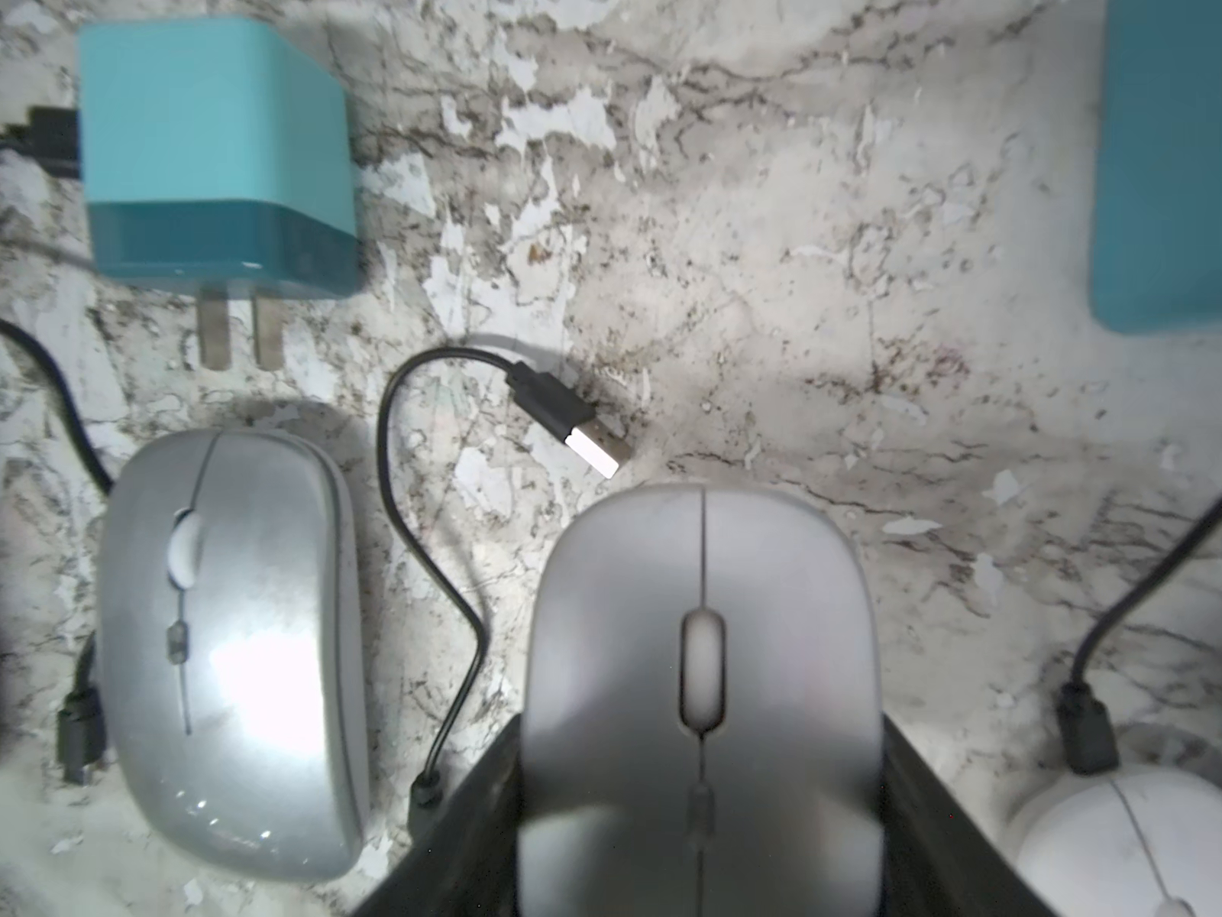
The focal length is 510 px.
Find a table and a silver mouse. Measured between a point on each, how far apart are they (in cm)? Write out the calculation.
Table: at (823, 278), depth ≈ 11.5 cm
Silver mouse: at (231, 634), depth ≈ 10.9 cm
Offset in the image plane ≈ 14.7 cm
Depth offset = 11.5 - 10.9 = 0.6 cm
Straight-line distance = √(offset in the image plane² + depth offset²) = √(14.7² + 0.6²) = 14.7 cm
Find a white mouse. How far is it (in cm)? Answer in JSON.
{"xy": [1139, 844], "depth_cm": 10.8}
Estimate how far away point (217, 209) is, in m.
0.097
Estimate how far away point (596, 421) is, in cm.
11.8
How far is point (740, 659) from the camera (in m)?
0.074
